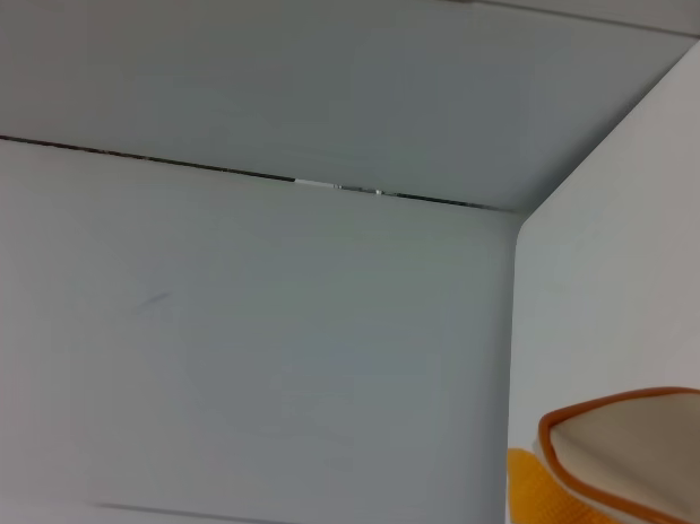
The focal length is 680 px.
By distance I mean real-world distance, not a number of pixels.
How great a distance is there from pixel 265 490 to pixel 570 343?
40.5 centimetres

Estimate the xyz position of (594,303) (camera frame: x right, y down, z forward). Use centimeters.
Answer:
(21.4, 3.6, 60.1)

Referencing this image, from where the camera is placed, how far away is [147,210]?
2.911ft

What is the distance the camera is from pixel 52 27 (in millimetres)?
627

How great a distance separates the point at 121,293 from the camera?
2.826 feet

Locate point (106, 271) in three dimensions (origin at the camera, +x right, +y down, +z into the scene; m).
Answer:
(-0.303, 0.012, 0.866)

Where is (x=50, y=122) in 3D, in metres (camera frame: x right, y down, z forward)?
(-0.353, -0.165, 0.823)

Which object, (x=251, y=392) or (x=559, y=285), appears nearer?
(x=559, y=285)

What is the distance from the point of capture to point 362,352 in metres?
0.863

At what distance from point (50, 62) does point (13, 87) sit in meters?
0.093

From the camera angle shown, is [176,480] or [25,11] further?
[176,480]

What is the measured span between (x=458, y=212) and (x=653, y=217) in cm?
39.9

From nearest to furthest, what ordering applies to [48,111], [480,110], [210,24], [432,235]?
[210,24] < [480,110] < [48,111] < [432,235]

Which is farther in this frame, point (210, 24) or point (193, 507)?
point (193, 507)

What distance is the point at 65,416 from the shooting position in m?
0.821

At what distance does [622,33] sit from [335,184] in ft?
1.456

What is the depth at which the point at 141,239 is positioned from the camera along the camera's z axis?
87.8 centimetres

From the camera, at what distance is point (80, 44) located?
2.123 feet

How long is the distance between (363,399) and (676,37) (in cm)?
53.1

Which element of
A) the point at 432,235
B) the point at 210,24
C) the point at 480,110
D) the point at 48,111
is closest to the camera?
the point at 210,24

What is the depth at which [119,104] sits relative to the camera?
29.56 inches

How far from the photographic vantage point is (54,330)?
84.5 cm

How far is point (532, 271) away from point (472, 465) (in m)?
0.251
